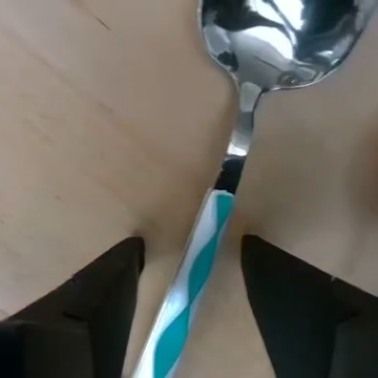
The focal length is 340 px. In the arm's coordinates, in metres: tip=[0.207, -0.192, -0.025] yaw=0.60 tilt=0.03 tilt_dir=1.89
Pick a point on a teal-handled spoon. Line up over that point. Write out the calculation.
Teal-handled spoon: pixel (244, 136)
Going straight down, the gripper lands at: (193, 250)
Offset right in the picture: about 0.012 m
Offset up in the picture: about 0.038 m
Picture right, in the arm's axes = (cos(yaw), sin(yaw)) = (cos(0.60), sin(0.60)) = (0.825, 0.565)
Picture up, in the arm's axes = (-sin(yaw), cos(yaw)) = (-0.565, 0.825)
Move = offset right * picture right + offset up * picture up = 0.012 * (0.825, 0.565) + 0.038 * (-0.565, 0.825) = (-0.012, 0.038) m
New position = tip + move = (0.207, -0.192) + (-0.012, 0.038) = (0.195, -0.154) m
Distance to move = sqrt((-0.012)^2 + 0.038^2) = 0.040 m
Lined up before the move (within 0.02 m)? 0.040 >= 0.02, so no
